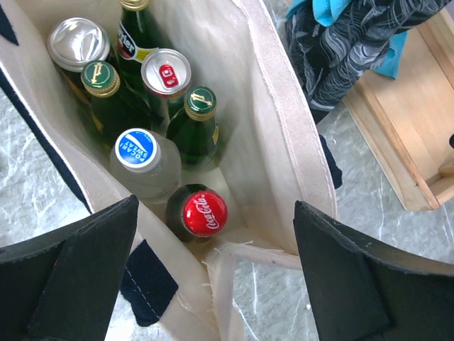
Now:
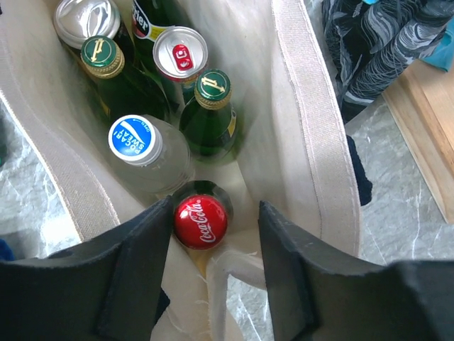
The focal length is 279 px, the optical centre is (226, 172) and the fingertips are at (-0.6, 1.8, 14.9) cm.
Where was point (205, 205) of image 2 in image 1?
[208, 198]
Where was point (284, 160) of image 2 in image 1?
[268, 159]
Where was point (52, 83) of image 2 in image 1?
[54, 103]
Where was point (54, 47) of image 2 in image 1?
[51, 70]
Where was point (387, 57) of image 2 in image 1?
[342, 71]
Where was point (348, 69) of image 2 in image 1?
[312, 80]
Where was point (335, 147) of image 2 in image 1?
[310, 144]
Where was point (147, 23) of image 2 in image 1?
[133, 46]
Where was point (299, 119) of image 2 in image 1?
[279, 124]
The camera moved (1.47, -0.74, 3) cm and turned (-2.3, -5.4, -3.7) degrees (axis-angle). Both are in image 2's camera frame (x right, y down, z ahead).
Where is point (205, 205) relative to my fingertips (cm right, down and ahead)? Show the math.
Same point in image 1: (208, 198)
Lens distortion: small
With the camera's turn undone = (208, 198) rotated by (2.3, 5.4, 3.7) degrees = (233, 186)
Disparity in x = 233 - 205 = 28 px
Pixels from centre = 233 - 226 = 7 px
Depth = (focal length × move right - pixels from centre × move ahead) / disparity = (279 × 1.47 - 7 × 3) / 28 = (410.13 - 21) / 28 = 389.13 / 28 = 13.9 cm
Right of the camera = (x - centre x) × depth / focal length = (205 - 226) × 13.9 / 279 = -1.0 cm
Down from the camera = (y - centre y) × depth / focal length = (205 - 172) × 13.9 / 279 = 1.6 cm
From the fingertips = (right, down, depth) - fingertips = (-1.0, 1.6, 13.9) - (-0.6, 1.8, 14.9) = (-0.4, -0.2, -1.0) cm
Between the fingers? yes
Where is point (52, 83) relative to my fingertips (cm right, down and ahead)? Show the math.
Same point in image 1: (54, 103)
Lens distortion: small
With the camera's turn undone = (54, 103) rotated by (2.3, 5.4, 3.7) degrees = (92, 85)
Disparity in x = 92 - 52 = 40 px
Pixels from centre = 92 - 226 = -134 px
Depth = (focal length × move right - pixels from centre × move ahead) / disparity = (279 × 1.47 - (-134) × 3) / 40 = (410.13 - (-402)) / 40 = 812.13 / 40 = 20.3 cm
Right of the camera ≈ -12.8 cm
Down from the camera ≈ -6.6 cm
From the fingertips = (right, down, depth) - fingertips = (-12.8, -6.6, 20.3) - (-0.6, 1.8, 14.9) = (-12.2, -8.4, 5.4) cm
Between the fingers? no
